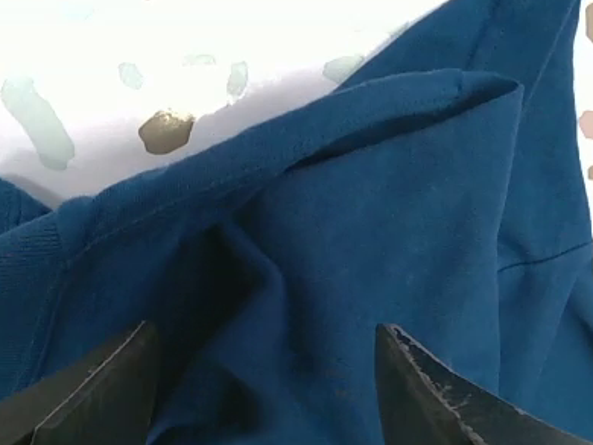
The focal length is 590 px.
Operator: closest to cam between the spot at x=514, y=100 and the spot at x=581, y=242?
Robot: spot at x=514, y=100
Operator: The spot at x=494, y=140 is less than 10 centimeters from camera, true? (yes/no)
Robot: no
Operator: How much further from the lens than the spot at x=90, y=290 is the spot at x=116, y=105 (centimetres)? Just the number.
Robot: 2.5
Operator: Guess how far the spot at x=452, y=104 is from the lens. (in centimetres) Just the number.
Robot: 18.2
Operator: At what distance from the camera does the spot at x=247, y=301 appear (centimetres)? Just the number.
Robot: 18.1
Operator: Give the 3D distance separating the spot at x=494, y=140 and the spot at x=452, y=104. (in centimetres) Just the number.
Robot: 1.8
